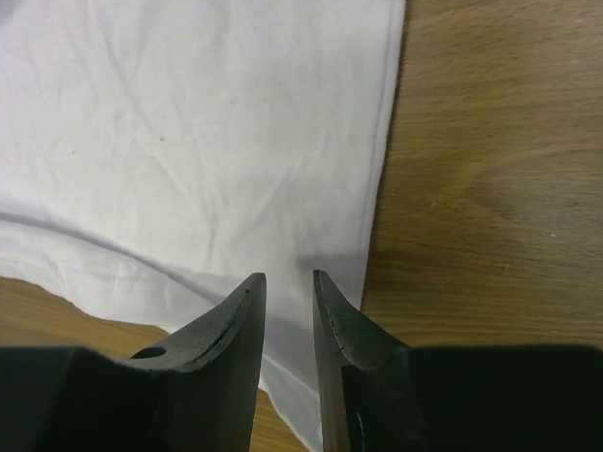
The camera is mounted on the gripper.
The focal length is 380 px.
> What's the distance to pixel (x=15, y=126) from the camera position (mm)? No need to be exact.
around 208 mm
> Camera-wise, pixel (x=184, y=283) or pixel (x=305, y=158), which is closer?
pixel (x=305, y=158)
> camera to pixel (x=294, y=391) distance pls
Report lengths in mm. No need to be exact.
around 192 mm
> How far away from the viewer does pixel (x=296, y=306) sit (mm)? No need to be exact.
around 171 mm
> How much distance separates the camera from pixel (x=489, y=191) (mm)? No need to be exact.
around 122 mm
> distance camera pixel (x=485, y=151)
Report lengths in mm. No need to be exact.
around 119 mm
